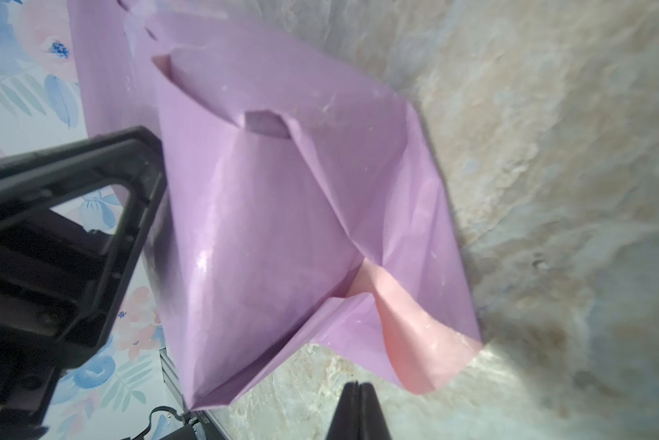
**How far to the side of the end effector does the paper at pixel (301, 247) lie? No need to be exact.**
left 2 cm

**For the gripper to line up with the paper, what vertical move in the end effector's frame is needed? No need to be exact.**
up 4 cm

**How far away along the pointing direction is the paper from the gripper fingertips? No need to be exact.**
3 cm

